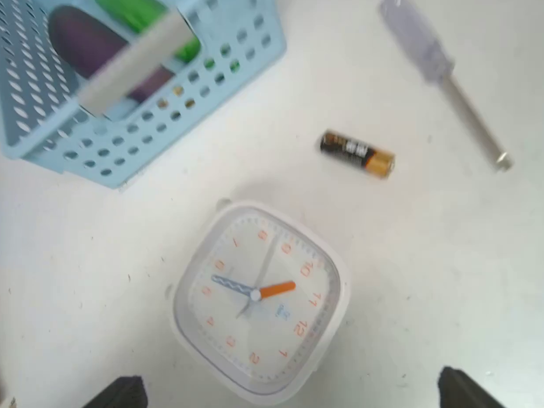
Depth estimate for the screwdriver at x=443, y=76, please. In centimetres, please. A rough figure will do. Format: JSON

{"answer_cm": 20}

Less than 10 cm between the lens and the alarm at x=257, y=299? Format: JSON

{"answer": false}

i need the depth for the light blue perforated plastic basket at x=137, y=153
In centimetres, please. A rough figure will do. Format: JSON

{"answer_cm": 25}

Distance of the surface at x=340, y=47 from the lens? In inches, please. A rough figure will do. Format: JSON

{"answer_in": 9}

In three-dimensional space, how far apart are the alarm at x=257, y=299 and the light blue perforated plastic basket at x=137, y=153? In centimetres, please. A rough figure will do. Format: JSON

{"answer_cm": 16}

